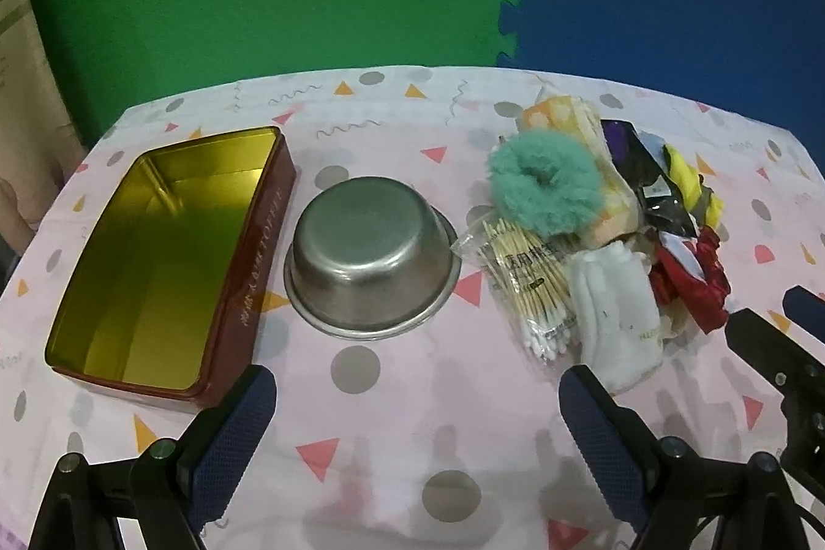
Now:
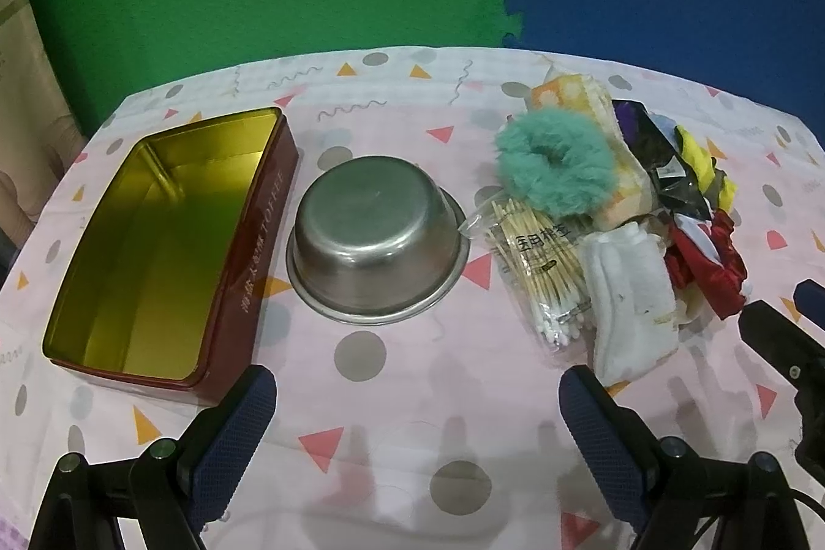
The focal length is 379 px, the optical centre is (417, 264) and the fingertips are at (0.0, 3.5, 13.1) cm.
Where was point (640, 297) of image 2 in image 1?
[625, 314]
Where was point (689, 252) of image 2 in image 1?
[673, 269]
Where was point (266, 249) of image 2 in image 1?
[264, 265]
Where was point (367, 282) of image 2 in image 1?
[363, 299]
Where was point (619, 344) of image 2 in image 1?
[604, 359]
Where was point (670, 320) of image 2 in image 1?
[655, 335]
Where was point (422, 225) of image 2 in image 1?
[415, 244]
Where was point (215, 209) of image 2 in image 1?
[216, 224]
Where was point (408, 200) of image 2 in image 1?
[403, 219]
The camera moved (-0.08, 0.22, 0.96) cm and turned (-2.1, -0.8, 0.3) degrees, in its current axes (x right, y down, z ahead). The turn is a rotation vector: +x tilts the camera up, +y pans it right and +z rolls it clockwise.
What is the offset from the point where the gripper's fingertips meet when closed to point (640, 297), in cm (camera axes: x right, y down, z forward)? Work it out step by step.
In image 1: (625, 314)
Lens distortion: too large to triangulate
Depth by eye ≈ 18.6 cm
Right of the camera ≈ 12.6 cm
Down from the camera ≈ 1.9 cm
Offset = (right, down, depth) - fingertips = (12.6, 1.9, 18.6) - (0.0, 3.5, 13.1) = (12.6, -1.6, 5.5) cm
If I closed now, would that point be between the fingertips? no
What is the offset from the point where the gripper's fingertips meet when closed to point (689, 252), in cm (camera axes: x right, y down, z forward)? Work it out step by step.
In image 1: (673, 269)
Lens distortion: too large to triangulate
Depth by eye ≈ 17.8 cm
Right of the camera ≈ 15.8 cm
Down from the camera ≈ -0.7 cm
Offset = (right, down, depth) - fingertips = (15.8, -0.7, 17.8) - (0.0, 3.5, 13.1) = (15.8, -4.2, 4.7) cm
If I closed now, would that point be between the fingertips? no
